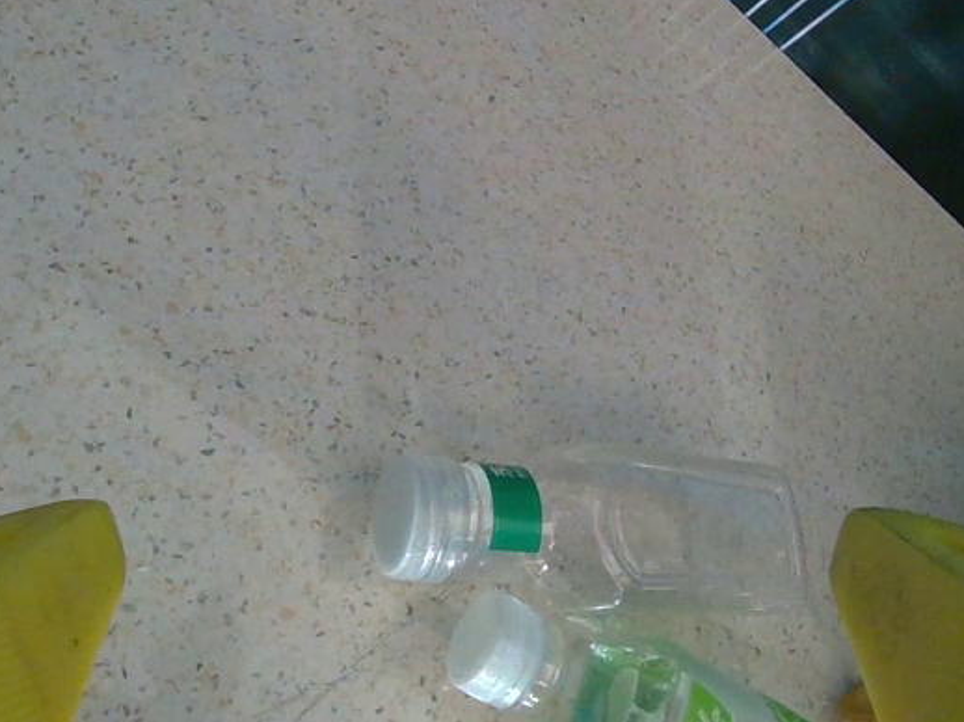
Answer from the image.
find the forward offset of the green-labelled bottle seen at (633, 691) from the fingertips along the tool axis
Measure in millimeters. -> 82 mm
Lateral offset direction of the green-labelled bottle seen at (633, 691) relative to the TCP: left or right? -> right
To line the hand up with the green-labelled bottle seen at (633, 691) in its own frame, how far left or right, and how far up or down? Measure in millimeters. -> right: 53 mm; down: 156 mm
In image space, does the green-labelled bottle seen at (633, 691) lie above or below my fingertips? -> below
